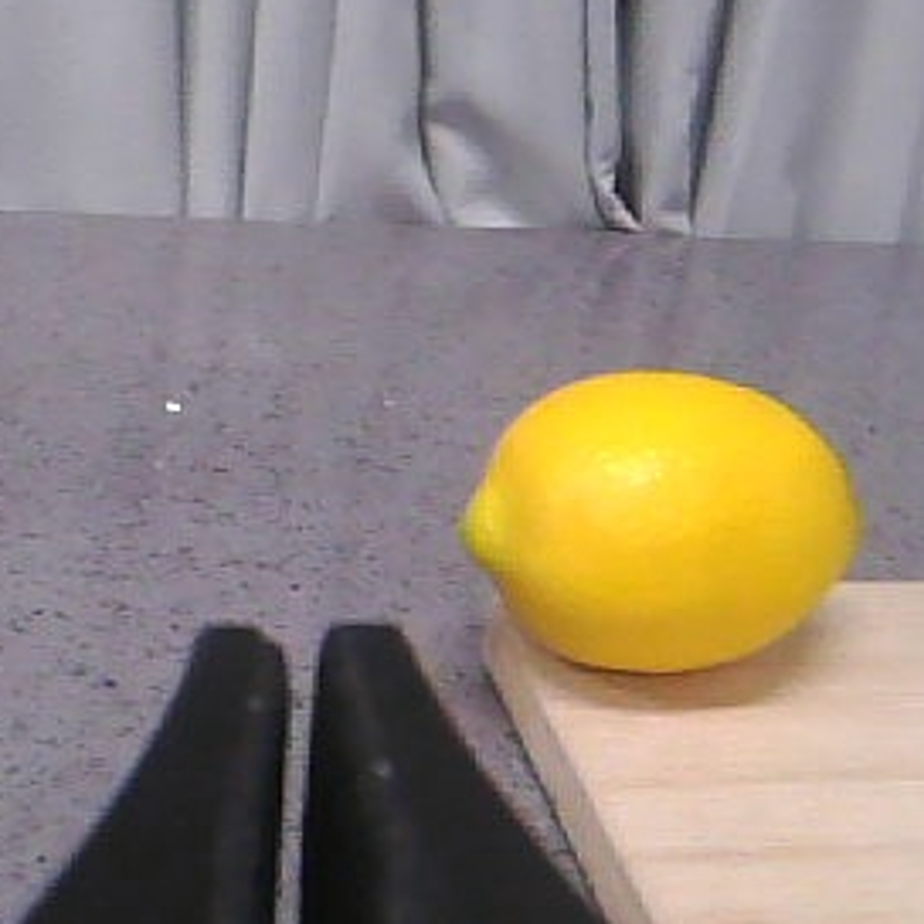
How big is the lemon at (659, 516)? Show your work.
Physical size ~ 7.6 cm
Edge pixels: (537, 639), (777, 399)
Apparent size = sqrt((777 - 537)**2 + (639 - 399)**2) = 339 px
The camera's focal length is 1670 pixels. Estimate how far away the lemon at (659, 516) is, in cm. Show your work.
Distance = focal length * physical size / apparent size = 1670 * 7.6 / 339 = 37.4 cm
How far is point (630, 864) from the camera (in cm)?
31.3
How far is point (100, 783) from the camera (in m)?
0.353
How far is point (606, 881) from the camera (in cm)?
32.2
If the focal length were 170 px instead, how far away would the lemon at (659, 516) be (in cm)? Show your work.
Distance = focal length * physical size / apparent size = 170 * 7.6 / 339 = 3.8 cm
